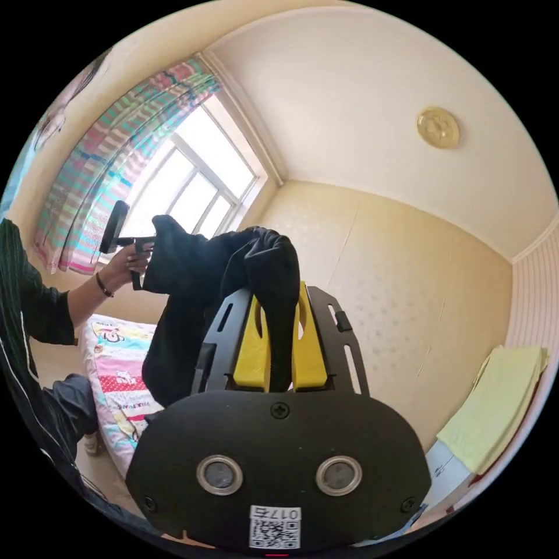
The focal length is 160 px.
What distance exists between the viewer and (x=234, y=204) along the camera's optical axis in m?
2.014

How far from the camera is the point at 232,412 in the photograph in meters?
0.043

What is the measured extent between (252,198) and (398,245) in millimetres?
1889

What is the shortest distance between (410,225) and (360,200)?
69.2 cm

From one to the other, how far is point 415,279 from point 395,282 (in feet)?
0.744

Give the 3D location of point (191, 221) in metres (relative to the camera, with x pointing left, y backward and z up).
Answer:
(1.001, -1.617, 0.729)

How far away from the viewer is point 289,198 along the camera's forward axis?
2.135 m

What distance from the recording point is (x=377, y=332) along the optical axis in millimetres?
1356

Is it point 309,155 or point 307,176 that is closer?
point 309,155

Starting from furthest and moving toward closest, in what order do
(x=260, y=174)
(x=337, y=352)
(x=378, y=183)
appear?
(x=260, y=174) > (x=378, y=183) > (x=337, y=352)

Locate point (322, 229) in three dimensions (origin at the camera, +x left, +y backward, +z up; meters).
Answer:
(-0.507, -1.826, 0.670)

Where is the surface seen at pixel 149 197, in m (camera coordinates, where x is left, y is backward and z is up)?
(1.215, -1.095, 0.818)

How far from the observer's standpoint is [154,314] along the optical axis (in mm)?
1381

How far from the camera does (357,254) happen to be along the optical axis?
1597 millimetres

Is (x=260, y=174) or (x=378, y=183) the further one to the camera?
(x=260, y=174)

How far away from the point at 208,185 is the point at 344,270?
180.6 cm

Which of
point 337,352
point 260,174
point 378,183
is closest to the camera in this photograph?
point 337,352

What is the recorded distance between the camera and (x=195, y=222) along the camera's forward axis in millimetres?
1668

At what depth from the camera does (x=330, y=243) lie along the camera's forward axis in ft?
5.722

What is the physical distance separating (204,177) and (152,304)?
4.807ft

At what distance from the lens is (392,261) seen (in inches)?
56.68

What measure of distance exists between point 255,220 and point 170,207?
114.4 centimetres

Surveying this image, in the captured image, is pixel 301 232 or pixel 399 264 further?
pixel 301 232
